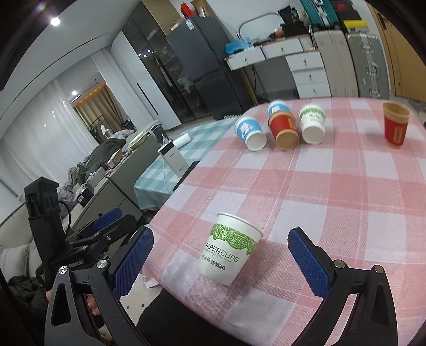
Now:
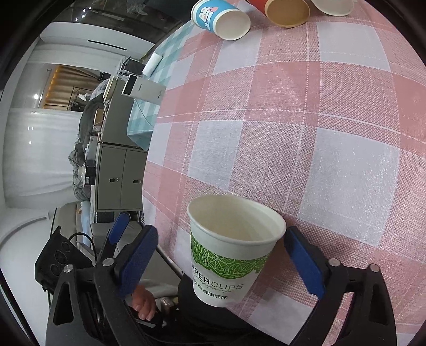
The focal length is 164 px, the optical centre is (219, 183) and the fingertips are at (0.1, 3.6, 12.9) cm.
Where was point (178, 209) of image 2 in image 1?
[184, 237]
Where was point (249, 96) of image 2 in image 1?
[253, 184]
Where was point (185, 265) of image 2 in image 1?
[171, 276]
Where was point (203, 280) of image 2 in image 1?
[215, 251]
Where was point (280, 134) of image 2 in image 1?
[264, 202]
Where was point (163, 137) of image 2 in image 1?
[186, 194]
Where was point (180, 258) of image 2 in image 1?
[170, 270]
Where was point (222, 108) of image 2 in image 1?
[235, 186]
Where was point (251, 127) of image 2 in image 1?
[250, 198]
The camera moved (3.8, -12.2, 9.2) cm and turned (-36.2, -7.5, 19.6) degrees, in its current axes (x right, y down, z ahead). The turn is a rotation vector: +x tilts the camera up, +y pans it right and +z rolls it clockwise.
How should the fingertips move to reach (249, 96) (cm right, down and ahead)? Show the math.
In image 1: (253, 184)
Lens distortion: too large to triangulate
Depth ≈ 15.9 cm
Right of the camera ≈ 3.3 cm
Down from the camera ≈ -9.5 cm
From the fingertips = (right, down, depth) - fingertips = (3.3, -9.5, 15.9) - (0.1, 3.6, 12.9) = (3.2, -13.1, 3.0) cm
Would closing now pinch that exact spot? no
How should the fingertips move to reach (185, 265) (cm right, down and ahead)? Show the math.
In image 1: (171, 276)
Lens distortion: too large to triangulate
Depth ≈ 23.1 cm
Right of the camera ≈ -5.4 cm
Down from the camera ≈ 12.8 cm
From the fingertips = (right, down, depth) - fingertips = (-5.4, 12.8, 23.1) - (0.1, 3.6, 12.9) = (-5.5, 9.2, 10.2) cm
Would closing now pinch that exact spot? no
